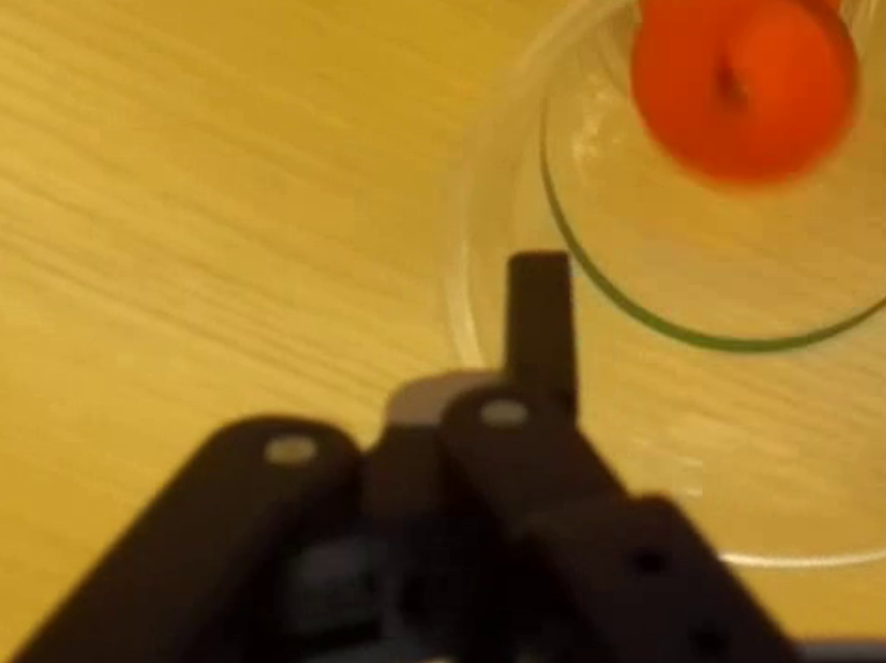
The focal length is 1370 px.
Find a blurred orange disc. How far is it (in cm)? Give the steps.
Pixel: (742, 98)
Edges: (630, 93), (855, 52)
Apparent size = √((855 − 630)² + (93 − 52)²) = 229 px
True size ≈ 4.0 cm
Distance from the camera = focal length × true size / apparent size = 1370 × 4.0 / 229 = 23.9 cm
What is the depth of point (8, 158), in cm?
29.0
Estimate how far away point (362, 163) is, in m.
0.289
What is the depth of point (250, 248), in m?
0.298
